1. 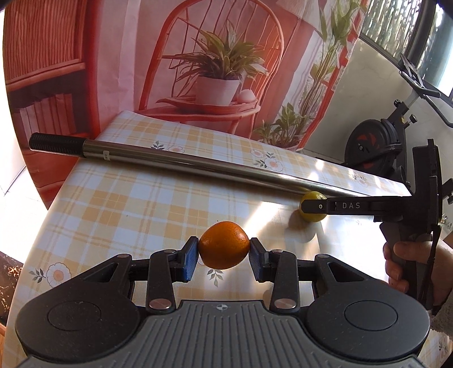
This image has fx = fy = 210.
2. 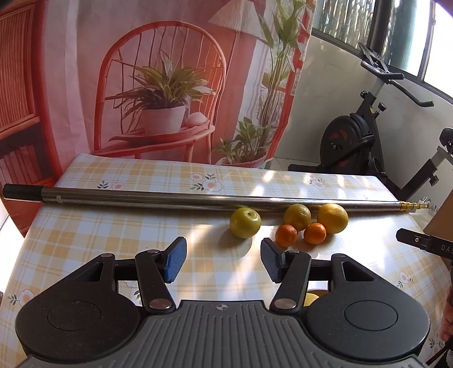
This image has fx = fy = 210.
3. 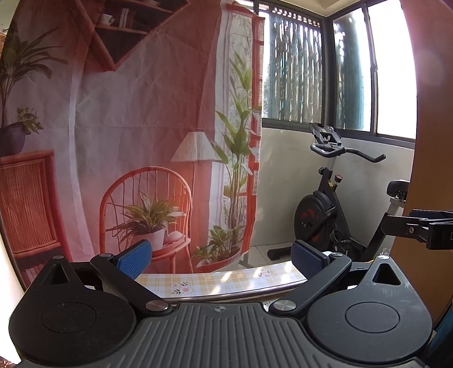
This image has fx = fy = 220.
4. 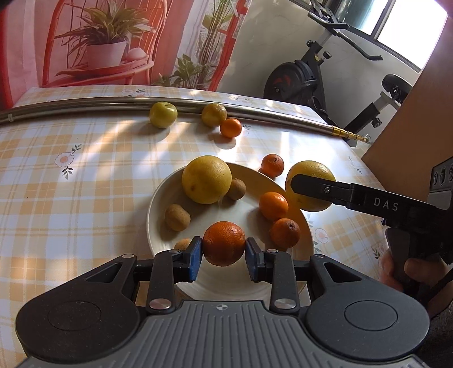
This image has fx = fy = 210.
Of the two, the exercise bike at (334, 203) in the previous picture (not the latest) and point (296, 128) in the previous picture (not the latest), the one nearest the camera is the exercise bike at (334, 203) in the previous picture (not the latest).
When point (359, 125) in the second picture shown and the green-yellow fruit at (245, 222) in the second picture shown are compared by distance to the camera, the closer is the green-yellow fruit at (245, 222) in the second picture shown.
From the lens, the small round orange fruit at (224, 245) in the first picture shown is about 132 mm away.
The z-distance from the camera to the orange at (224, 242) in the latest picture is 133 mm.
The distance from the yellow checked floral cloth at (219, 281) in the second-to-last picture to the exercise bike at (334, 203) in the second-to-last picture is 986 mm.
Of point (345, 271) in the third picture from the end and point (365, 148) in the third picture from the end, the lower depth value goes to point (345, 271) in the third picture from the end.
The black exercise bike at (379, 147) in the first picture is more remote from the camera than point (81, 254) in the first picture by 850 mm.
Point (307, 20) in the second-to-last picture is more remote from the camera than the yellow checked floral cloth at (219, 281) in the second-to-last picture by 954 mm.
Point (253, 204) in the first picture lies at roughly 300 mm from the camera.
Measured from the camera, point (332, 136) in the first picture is 1431 mm away.
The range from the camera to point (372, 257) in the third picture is 918 mm.
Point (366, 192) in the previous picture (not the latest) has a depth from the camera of 1300 mm.
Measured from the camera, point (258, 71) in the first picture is 556 mm away.
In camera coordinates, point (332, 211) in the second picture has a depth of 331 mm.
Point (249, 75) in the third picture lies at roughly 1032 mm from the camera.
